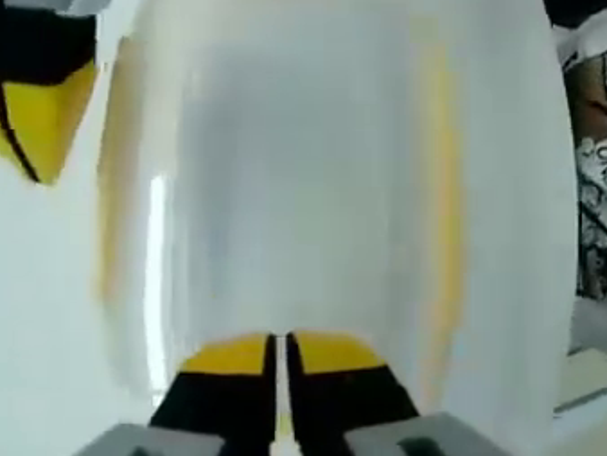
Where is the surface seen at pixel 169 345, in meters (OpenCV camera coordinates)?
(-0.076, 0.071, 0.205)

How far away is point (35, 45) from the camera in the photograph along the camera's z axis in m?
0.068

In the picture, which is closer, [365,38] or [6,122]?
[6,122]

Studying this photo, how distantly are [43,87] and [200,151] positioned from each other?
130 millimetres

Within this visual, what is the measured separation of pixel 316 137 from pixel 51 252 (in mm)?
183

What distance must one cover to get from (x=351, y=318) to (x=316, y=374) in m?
0.124

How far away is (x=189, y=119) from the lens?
207 millimetres

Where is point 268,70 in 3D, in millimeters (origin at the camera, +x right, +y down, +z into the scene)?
(-20, -92, 209)

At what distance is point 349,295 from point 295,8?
0.178 meters

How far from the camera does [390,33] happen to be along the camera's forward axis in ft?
0.692

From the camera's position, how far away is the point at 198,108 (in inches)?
8.17

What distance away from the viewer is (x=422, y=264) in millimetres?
209

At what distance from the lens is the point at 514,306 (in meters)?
0.211

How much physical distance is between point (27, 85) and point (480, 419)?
28.6cm

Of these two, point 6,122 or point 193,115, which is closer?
point 6,122

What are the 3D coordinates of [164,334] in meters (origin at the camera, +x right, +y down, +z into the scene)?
(-0.079, 0.065, 0.205)

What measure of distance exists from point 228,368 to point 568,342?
24.3 centimetres

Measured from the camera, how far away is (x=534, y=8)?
21.5 cm

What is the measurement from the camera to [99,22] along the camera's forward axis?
0.680 ft

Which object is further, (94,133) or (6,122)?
(94,133)

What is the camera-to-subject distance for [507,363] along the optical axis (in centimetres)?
21.0
